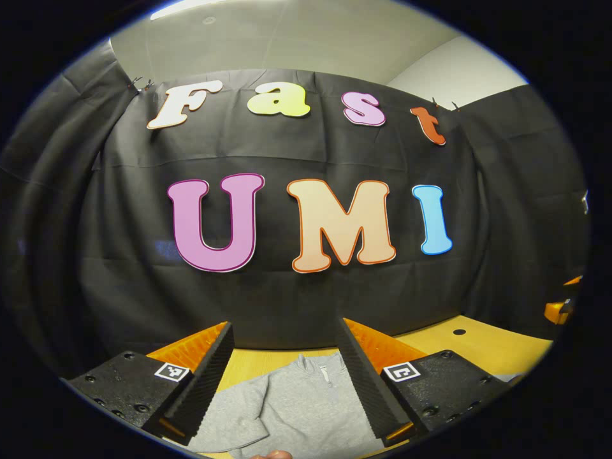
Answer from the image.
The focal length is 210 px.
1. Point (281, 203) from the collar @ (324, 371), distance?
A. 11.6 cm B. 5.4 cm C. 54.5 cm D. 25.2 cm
C.
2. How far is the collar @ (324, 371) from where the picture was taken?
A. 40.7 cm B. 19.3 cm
A.
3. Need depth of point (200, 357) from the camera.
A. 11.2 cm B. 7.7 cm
B.
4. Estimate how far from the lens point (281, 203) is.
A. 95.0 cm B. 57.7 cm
B.
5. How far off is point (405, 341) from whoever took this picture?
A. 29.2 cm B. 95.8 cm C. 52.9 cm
C.
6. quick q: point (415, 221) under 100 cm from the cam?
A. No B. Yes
B.
